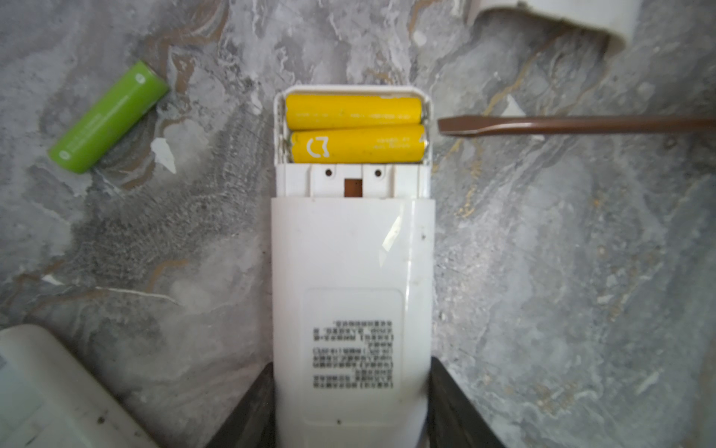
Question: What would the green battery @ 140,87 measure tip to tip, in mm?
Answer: Somewhere around 43 millimetres.

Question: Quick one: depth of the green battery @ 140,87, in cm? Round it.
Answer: Looks like 8 centimetres.

